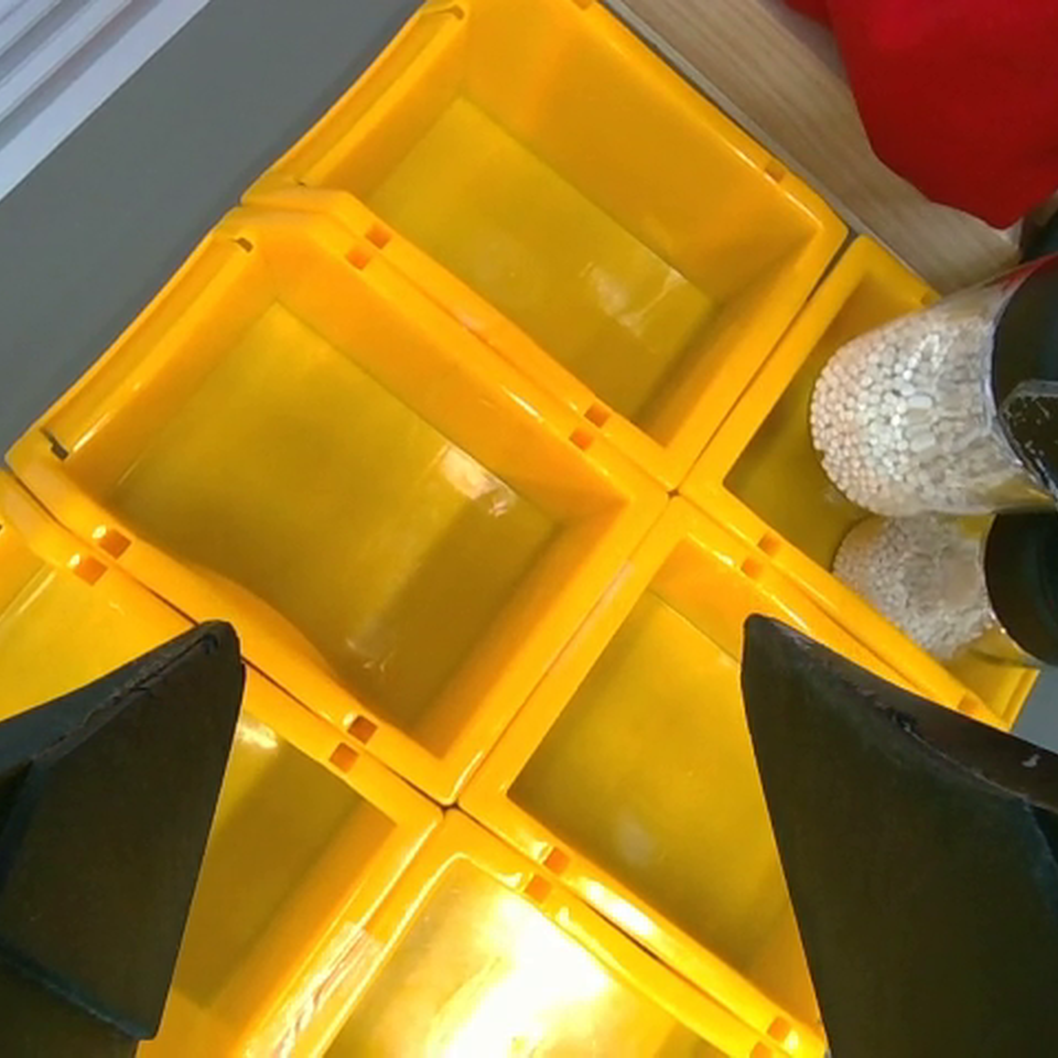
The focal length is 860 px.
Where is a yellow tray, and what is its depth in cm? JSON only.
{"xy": [563, 186], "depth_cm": 36.2}
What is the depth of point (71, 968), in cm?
9.1
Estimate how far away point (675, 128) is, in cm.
29.9
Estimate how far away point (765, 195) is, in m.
0.30
